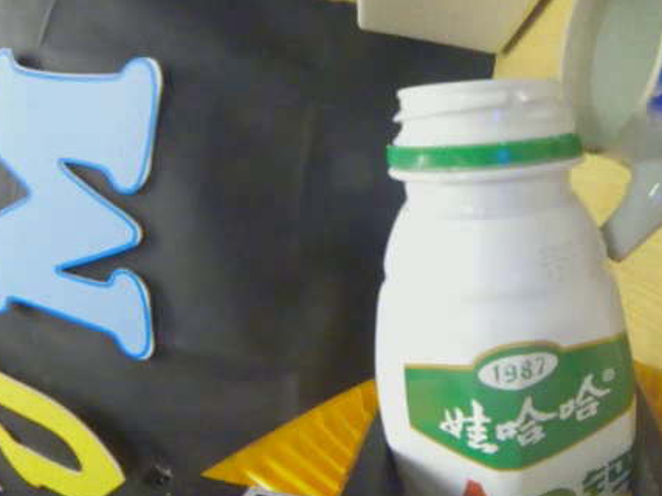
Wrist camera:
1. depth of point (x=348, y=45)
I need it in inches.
The camera is separated from point (x=348, y=45) by 20 in.
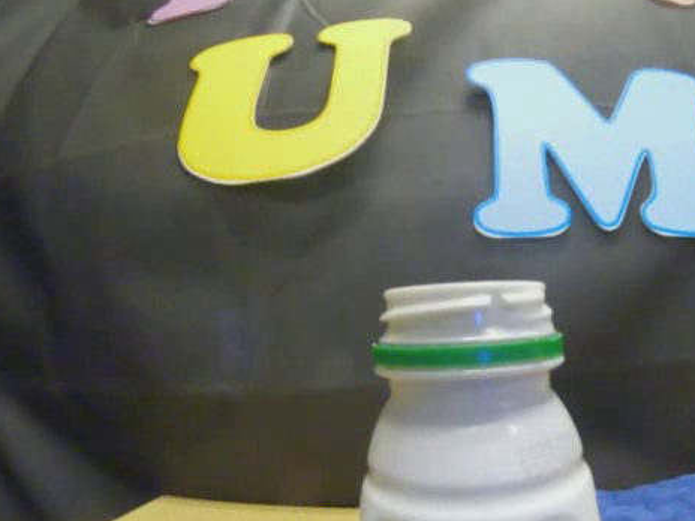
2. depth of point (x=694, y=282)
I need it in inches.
The camera is separated from point (x=694, y=282) by 20 in.
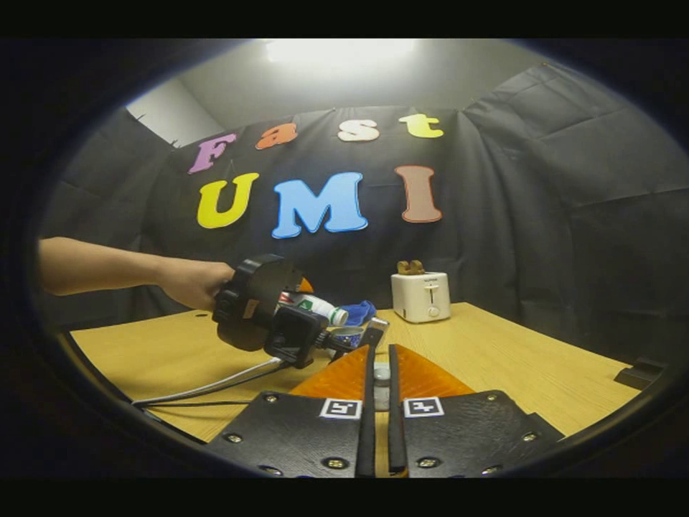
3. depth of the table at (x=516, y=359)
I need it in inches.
The camera is separated from the table at (x=516, y=359) by 9 in.
